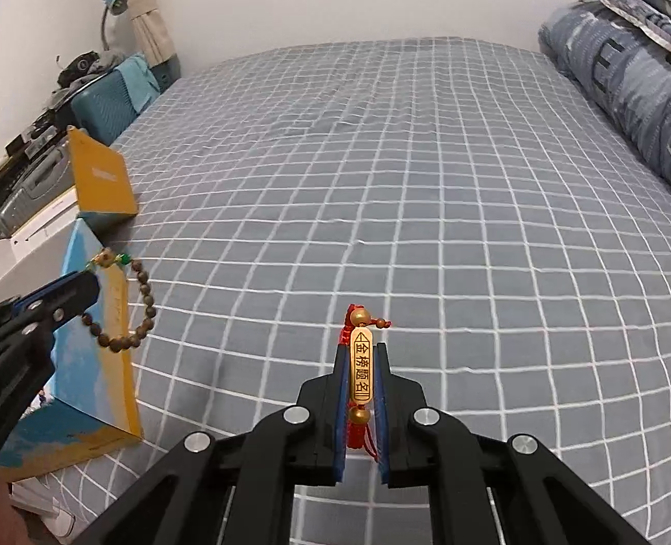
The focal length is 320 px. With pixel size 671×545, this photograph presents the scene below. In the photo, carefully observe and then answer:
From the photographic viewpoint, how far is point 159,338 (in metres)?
0.30

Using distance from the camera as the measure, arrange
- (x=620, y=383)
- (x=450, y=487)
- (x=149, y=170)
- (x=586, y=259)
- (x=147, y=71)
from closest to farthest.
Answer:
(x=450, y=487), (x=620, y=383), (x=586, y=259), (x=149, y=170), (x=147, y=71)

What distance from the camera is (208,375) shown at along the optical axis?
266 millimetres

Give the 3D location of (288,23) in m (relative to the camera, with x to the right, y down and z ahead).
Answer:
(-0.193, -0.892, 0.872)

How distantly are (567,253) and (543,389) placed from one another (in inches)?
6.68

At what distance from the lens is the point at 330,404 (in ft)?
0.26

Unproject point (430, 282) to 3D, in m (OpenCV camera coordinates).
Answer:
(0.091, 0.010, 0.294)

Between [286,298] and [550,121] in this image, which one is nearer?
[286,298]

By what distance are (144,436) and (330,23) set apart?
1203mm

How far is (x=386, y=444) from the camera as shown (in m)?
0.07

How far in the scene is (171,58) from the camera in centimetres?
99.6

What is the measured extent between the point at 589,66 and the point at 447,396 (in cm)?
86.9

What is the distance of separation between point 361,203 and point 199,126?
588mm

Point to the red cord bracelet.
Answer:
[361, 368]

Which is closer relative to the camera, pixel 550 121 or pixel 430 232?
pixel 430 232

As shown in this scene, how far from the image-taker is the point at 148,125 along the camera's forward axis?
2.660 feet

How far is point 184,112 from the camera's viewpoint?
812mm

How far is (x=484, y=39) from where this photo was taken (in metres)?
0.78
